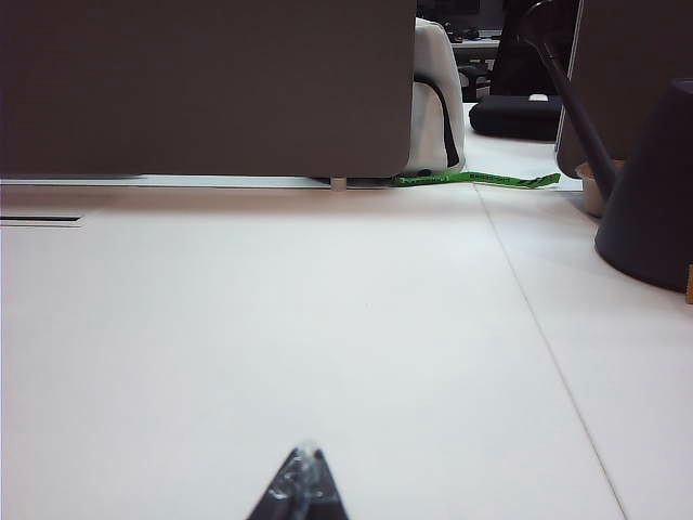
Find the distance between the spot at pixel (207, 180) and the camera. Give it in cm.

77.3 cm.

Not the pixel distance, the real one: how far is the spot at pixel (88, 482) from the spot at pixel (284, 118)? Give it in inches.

20.0 in.

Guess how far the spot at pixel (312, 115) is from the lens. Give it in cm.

66.7 cm.

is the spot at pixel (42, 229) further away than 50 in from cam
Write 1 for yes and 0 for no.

0

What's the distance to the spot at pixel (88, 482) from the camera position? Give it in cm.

28.1 cm.

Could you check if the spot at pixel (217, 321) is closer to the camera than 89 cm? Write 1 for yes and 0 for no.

1

